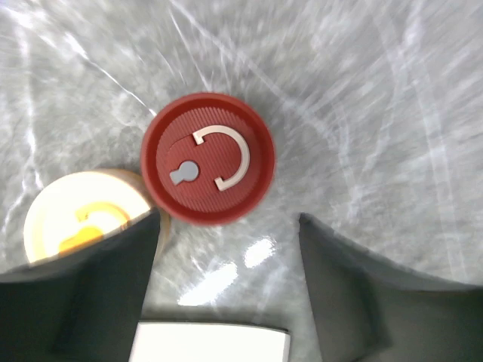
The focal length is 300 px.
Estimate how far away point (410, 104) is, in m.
0.32
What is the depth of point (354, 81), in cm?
31.5
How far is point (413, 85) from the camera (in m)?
0.32
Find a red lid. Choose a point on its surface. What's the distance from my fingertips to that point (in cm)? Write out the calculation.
Where the fingertips would meet: pixel (228, 218), depth ≈ 14.9 cm
Red lid: pixel (208, 150), depth ≈ 25.4 cm
Ahead = object depth - fingertip depth = 25.4 - 14.9 = 10.5 cm
Right of the fingertips ≈ -2.1 cm
Down from the fingertips ≈ -4.5 cm
Total distance = √(ahead² + right² + down²) = √(10.5² + (-2.1)² + (-4.5)²) = 11.6 cm
